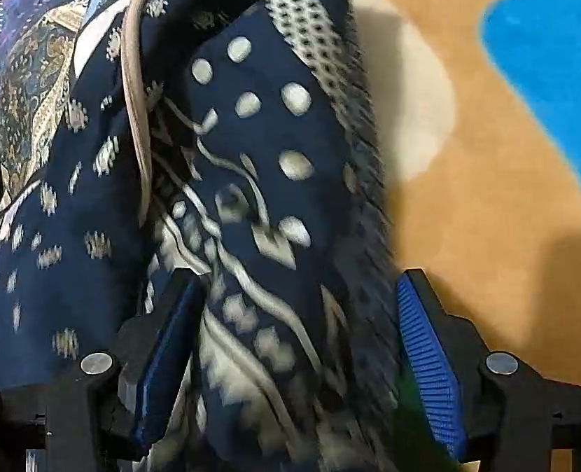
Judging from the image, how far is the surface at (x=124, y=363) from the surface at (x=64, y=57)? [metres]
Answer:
0.265
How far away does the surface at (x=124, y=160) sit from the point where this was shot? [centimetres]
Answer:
13.4
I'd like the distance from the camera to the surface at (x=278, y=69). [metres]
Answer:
0.115
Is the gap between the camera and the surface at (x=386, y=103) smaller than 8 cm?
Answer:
No
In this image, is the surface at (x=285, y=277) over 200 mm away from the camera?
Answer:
No
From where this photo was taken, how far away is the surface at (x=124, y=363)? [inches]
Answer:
3.2
